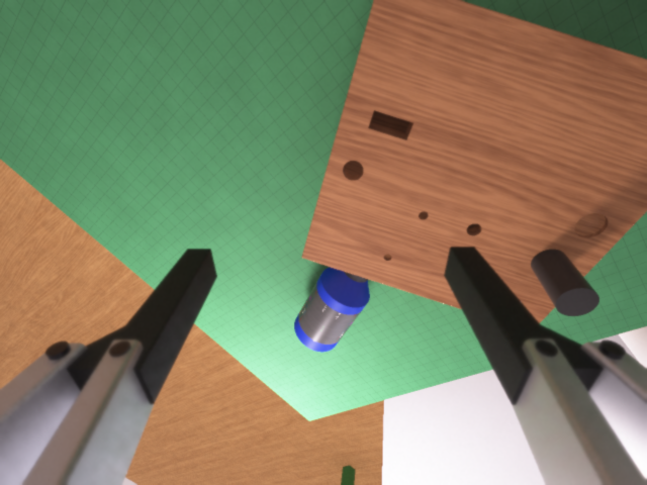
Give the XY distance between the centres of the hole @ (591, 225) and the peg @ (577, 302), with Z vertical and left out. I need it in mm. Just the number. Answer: 35
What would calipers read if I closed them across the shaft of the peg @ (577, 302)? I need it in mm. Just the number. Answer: 23
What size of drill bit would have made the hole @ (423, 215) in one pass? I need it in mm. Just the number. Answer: 7
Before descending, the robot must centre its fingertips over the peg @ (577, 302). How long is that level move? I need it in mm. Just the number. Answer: 156
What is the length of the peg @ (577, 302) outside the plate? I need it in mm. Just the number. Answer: 43
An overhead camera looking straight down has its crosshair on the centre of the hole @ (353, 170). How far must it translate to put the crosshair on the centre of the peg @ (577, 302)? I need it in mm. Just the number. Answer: 156
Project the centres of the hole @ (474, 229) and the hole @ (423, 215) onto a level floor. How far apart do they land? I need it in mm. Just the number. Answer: 37
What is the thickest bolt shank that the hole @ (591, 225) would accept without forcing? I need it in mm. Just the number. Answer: 19
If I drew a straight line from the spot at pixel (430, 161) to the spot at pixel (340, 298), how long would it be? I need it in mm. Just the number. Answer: 162
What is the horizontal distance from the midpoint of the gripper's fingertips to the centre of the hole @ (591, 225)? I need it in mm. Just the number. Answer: 160
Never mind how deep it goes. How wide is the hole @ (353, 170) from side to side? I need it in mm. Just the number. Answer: 14
